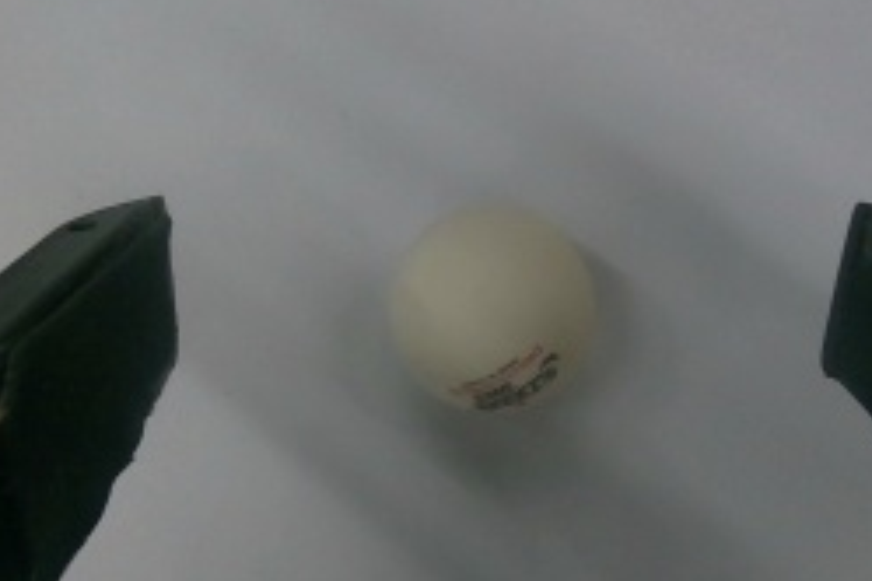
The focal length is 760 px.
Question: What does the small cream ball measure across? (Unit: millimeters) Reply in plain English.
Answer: Side to side, the width of the small cream ball is about 37 mm.

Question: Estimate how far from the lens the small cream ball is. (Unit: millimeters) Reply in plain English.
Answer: The range from the camera to the small cream ball is 134 mm.

